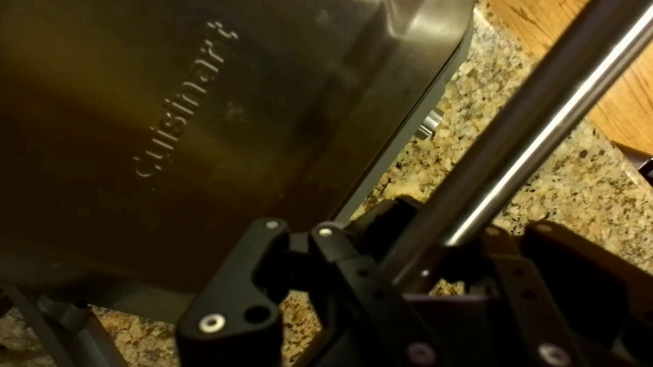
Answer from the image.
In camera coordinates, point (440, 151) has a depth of 38 centimetres.
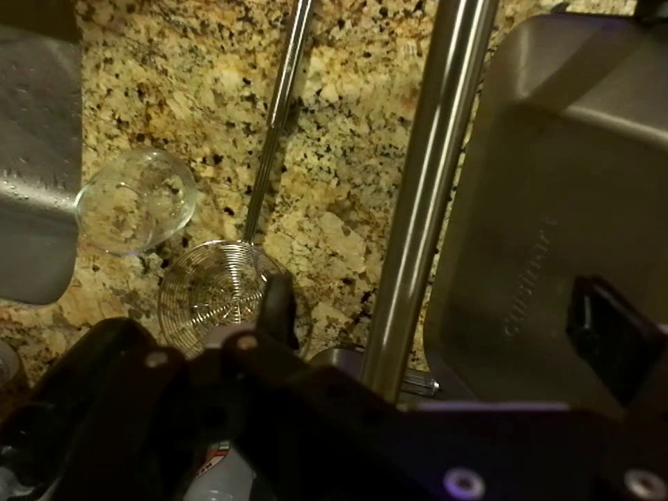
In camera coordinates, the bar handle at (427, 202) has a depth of 20 centimetres.
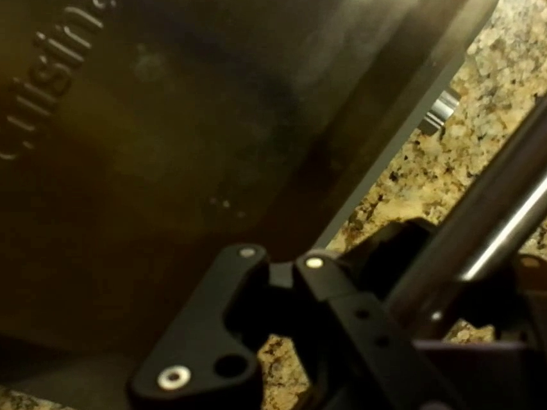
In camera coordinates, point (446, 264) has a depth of 12 centimetres.
